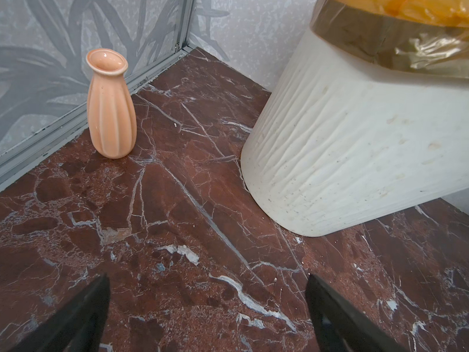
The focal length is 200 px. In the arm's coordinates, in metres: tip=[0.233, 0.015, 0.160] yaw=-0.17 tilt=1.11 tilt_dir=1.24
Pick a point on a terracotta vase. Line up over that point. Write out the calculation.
Terracotta vase: at (111, 113)
Spot straight below the gripper: (159, 309)
Error right in the picture ≈ -0.088 m
Error up in the picture ≈ 0.172 m
Picture right, in the arm's axes = (cos(yaw), sin(yaw)) = (cos(-0.17), sin(-0.17)) = (0.986, -0.169)
Picture up, in the arm's axes = (-sin(yaw), cos(yaw)) = (0.169, 0.986)
Move = error right × picture right + error up × picture up = -0.088 × (0.986, -0.169) + 0.172 × (0.169, 0.986) = (-0.058, 0.184) m
Target = tip + move = (0.233, 0.015) + (-0.058, 0.184) = (0.175, 0.199) m
Distance to move = √((-0.058)² + 0.184²) = 0.193 m
Lined up already (within 0.02 m)? 0.193 ≥ 0.02, so no
